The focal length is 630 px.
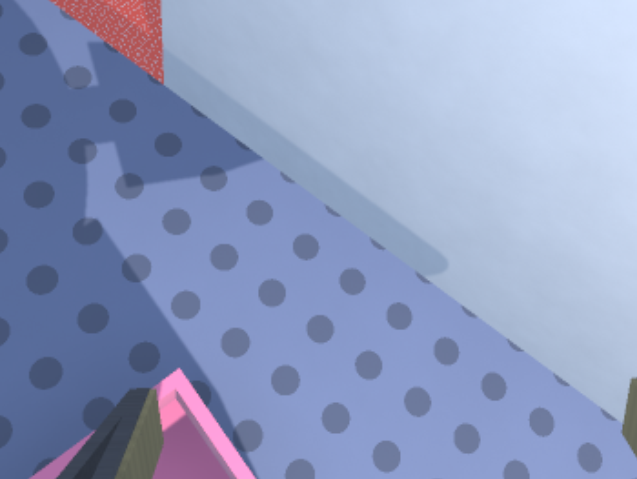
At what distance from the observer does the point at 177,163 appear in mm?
251

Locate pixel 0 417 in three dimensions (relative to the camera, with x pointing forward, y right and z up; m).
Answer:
(0.215, -0.105, -0.058)

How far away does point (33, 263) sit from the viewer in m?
0.229

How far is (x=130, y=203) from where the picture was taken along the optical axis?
0.242 meters

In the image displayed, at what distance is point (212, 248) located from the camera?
0.244 metres

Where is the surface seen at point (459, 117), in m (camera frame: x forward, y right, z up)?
(0.610, 0.139, 0.121)

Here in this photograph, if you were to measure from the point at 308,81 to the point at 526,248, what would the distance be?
0.320m

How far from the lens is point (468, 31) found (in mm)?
517

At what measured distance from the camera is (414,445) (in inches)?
9.49

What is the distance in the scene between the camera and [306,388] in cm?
23.8

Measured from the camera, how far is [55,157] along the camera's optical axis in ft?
0.790

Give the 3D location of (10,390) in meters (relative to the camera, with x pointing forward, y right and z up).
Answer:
(0.217, -0.104, -0.050)

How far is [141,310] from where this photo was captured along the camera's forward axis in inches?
9.17
